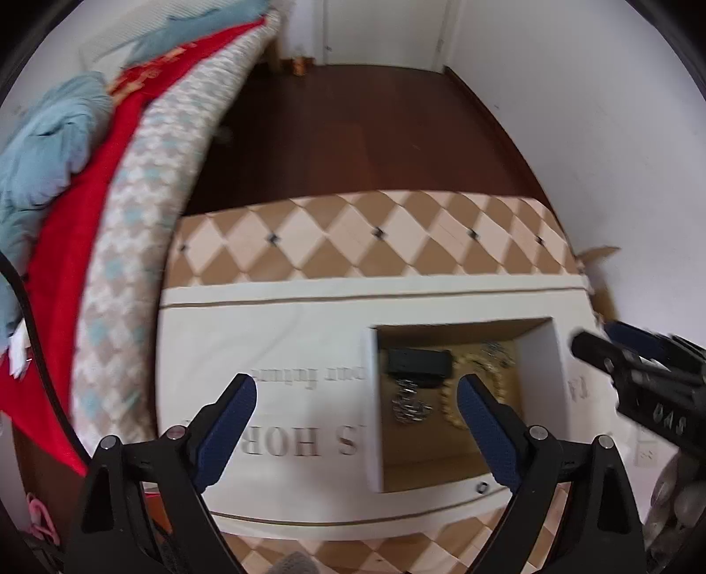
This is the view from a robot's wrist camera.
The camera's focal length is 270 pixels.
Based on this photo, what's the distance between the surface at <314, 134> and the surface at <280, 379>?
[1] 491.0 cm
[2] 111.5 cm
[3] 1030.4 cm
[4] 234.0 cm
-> 2
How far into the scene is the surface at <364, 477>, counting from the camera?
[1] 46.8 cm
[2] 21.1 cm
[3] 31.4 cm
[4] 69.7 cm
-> 2
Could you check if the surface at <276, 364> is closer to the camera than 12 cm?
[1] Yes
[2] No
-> 2
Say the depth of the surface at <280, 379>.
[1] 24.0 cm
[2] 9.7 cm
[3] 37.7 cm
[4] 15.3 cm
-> 1
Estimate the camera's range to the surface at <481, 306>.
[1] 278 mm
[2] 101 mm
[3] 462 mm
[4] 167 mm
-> 1
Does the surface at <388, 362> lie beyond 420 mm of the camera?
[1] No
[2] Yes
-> 1
